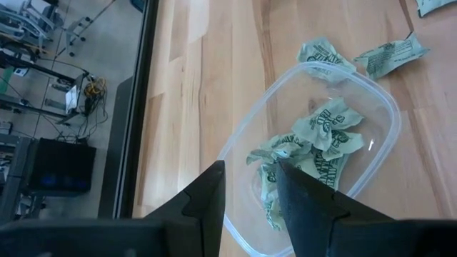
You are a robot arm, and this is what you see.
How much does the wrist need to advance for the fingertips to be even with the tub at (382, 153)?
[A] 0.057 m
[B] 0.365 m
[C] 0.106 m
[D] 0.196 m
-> A
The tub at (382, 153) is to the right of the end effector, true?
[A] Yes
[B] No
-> A
